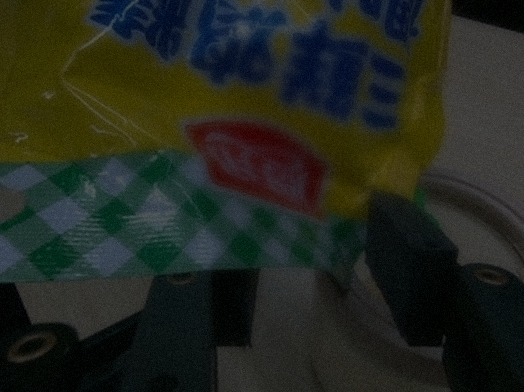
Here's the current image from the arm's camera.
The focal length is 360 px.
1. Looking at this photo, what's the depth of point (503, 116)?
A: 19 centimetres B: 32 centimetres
B
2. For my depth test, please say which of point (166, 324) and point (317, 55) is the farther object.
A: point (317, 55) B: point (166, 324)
A
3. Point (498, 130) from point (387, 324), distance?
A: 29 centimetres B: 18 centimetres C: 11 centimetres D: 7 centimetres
A
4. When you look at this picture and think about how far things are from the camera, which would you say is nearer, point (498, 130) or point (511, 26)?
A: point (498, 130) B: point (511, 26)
A
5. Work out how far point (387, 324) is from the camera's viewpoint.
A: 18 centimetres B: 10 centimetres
B
